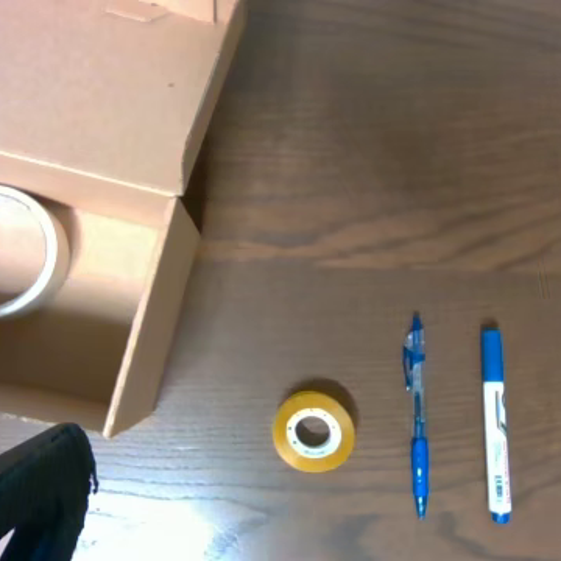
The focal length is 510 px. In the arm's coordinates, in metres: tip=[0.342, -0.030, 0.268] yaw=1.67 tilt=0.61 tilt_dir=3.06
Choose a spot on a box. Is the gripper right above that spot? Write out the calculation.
Box: pixel (38, 95)
Spot straight below the gripper: (286, 389)
Gap right in the image ≈ -0.148 m
Gap up in the image ≈ 0.167 m
Image right, in the arm's axes = (cos(yaw), sin(yaw)) = (cos(1.67), sin(1.67)) = (-0.099, 0.995)
Image up, in the arm's axes = (-sin(yaw), cos(yaw)) = (-0.995, -0.099)
Move = gap right · image right + gap up · image up = -0.148 · (-0.099, 0.995) + 0.167 · (-0.995, -0.099) = (-0.152, -0.164) m
New position = tip + move = (0.342, -0.030) + (-0.152, -0.164) = (0.190, -0.194) m
Length of the move = √((-0.152)² + (-0.164)²) = 0.224 m
Lined up (within 0.02 m)? 0.224 ≥ 0.02, so no
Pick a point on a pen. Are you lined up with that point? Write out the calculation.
Pen: pixel (491, 349)
Spot straight below the gripper: (286, 389)
Gap right in the image ≈ 0.152 m
Gap up in the image ≈ 0.030 m
Image right, in the arm's axes = (cos(yaw), sin(yaw)) = (cos(1.67), sin(1.67)) = (-0.099, 0.995)
Image up, in the arm's axes = (-sin(yaw), cos(yaw)) = (-0.995, -0.099)
Move = gap right · image right + gap up · image up = 0.152 · (-0.099, 0.995) + 0.030 · (-0.995, -0.099) = (-0.045, 0.148) m
New position = tip + move = (0.342, -0.030) + (-0.045, 0.148) = (0.297, 0.118) m
Length of the move = √((-0.045)² + 0.148²) = 0.155 m
Lined up (within 0.02 m)? 0.155 ≥ 0.02, so no
